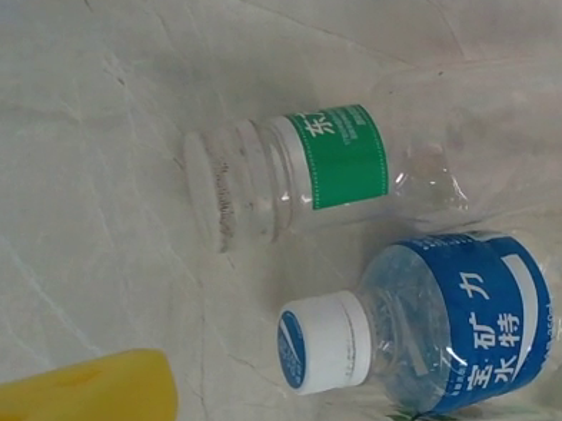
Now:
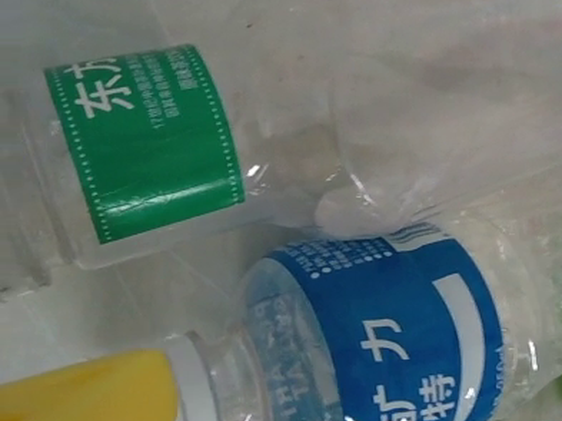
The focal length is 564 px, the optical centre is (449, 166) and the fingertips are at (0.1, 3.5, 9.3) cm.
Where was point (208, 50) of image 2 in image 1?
[367, 106]
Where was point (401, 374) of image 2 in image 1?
[485, 308]
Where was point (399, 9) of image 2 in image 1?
[476, 84]
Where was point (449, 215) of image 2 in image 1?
[508, 228]
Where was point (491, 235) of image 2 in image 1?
[537, 240]
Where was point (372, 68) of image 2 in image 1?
[463, 119]
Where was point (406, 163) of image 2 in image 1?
[484, 178]
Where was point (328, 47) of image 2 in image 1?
[437, 105]
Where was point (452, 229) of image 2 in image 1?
[510, 234]
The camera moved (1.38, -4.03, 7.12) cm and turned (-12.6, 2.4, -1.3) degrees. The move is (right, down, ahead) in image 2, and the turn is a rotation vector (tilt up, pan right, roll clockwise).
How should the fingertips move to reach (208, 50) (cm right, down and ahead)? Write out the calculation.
Same point in image 1: (367, 106)
Lens distortion: small
With the camera's turn undone = (367, 106) rotated by (12.6, -2.4, 1.3) degrees = (341, -28)
Shift in x = 341 - 208 = 133 px
Pixels from centre = 341 - 449 = -108 px
Depth = (focal length × move right - pixels from centre × move ahead) / shift = (564 × 1.38 - (-108) × 7.12) / 133 = (778.32 - (-768.96)) / 133 = 1547.28 / 133 = 11.6 cm
Right of the camera = (x - centre x) × depth / focal length = (208 - 449) × 11.6 / 564 = -5.0 cm
Down from the camera = (y - centre y) × depth / focal length = (50 - 166) × 11.6 / 564 = -2.4 cm
Offset = (right, down, depth) - fingertips = (-5.0, -2.4, 11.6) - (0.1, 3.5, 9.3) = (-5.1, -5.9, 2.3) cm
Between the fingers? no
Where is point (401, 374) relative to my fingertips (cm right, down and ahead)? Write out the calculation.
Same point in image 1: (485, 308)
Lens distortion: small
With the camera's turn undone = (485, 308) rotated by (12.6, -2.4, 1.3) degrees = (459, 181)
Shift in y = 181 - 374 = -193 px
Pixels from centre = 181 - 166 = 15 px
Depth = (focal length × move down - pixels from centre × move ahead) / shift = (564 × (-4.03) - 15 × 7.12) / (-193) = (-2272.92 - 106.8) / (-193) = -2379.72 / (-193) = 12.3 cm
Right of the camera = (x - centre x) × depth / focal length = (401 - 449) × 12.3 / 564 = -1.0 cm
Down from the camera = (y - centre y) × depth / focal length = (374 - 166) × 12.3 / 564 = 4.5 cm
Offset = (right, down, depth) - fingertips = (-1.0, 4.5, 12.3) - (0.1, 3.5, 9.3) = (-1.1, 1.0, 3.0) cm
Between the fingers? no
